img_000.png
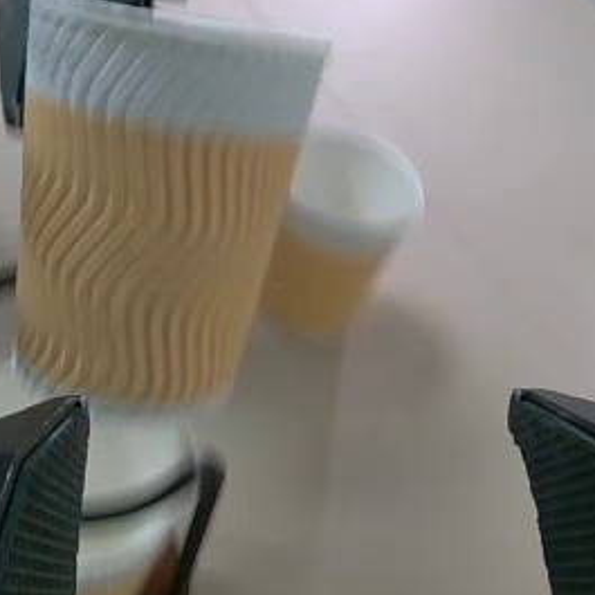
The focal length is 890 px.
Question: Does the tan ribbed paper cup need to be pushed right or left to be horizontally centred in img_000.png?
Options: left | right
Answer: right

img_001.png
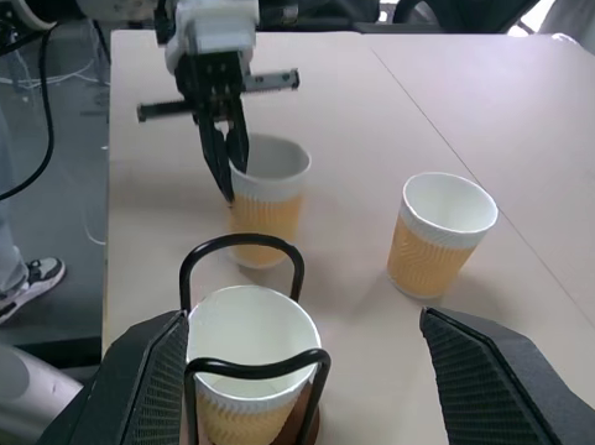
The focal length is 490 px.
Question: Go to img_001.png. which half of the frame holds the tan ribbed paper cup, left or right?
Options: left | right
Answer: right

